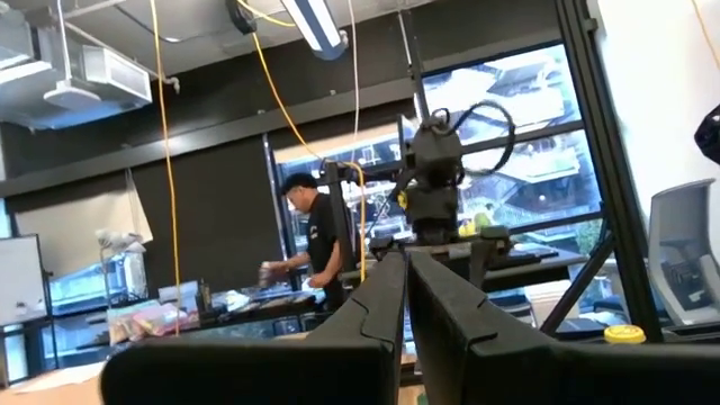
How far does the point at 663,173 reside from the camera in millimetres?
2721

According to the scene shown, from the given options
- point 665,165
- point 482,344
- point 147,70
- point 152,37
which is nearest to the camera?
point 482,344

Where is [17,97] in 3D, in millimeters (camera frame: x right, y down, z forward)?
(-3053, -967, 3186)

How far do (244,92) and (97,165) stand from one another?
161.7 centimetres

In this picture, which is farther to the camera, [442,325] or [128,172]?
[128,172]

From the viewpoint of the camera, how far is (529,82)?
327.6 cm

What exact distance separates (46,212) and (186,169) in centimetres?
152.8

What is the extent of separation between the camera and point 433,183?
46.1 centimetres

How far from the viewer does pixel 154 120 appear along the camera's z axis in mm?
3464

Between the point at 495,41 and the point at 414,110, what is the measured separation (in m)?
0.96

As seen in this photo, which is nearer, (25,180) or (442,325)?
(442,325)

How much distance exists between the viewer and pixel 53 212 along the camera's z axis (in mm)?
3533

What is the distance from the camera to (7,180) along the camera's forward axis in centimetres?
359.0

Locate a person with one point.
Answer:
(321, 243)

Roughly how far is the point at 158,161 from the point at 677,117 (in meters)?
4.28

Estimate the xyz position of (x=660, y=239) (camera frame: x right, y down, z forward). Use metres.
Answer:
(1.490, 0.162, 1.802)

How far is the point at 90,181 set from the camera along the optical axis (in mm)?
3505

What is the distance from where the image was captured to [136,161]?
11.296ft
